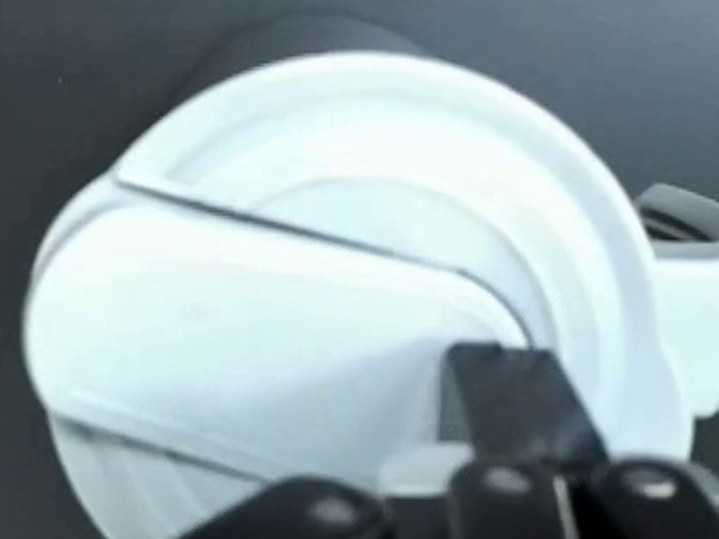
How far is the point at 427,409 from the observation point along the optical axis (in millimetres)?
172

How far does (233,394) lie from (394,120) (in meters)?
0.04

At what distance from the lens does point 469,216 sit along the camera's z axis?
16.8cm

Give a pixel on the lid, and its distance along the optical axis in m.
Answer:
(242,339), 0.167 m

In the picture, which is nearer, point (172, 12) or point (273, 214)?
point (273, 214)

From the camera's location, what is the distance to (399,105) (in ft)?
0.54

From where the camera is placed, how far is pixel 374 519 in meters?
0.12

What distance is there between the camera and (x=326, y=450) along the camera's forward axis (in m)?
0.17

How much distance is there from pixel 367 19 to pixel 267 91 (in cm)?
23.6

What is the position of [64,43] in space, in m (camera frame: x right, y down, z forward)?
(-0.093, -0.071, 0.390)

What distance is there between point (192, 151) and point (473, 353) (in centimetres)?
4.5

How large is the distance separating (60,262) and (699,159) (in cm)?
28.8

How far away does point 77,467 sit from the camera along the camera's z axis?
173mm

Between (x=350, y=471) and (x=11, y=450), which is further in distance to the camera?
(x=11, y=450)

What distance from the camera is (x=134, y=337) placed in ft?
0.55

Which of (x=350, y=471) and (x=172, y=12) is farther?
(x=172, y=12)

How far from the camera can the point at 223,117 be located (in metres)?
0.17

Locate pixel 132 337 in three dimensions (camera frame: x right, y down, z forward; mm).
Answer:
(-31, 9, 167)
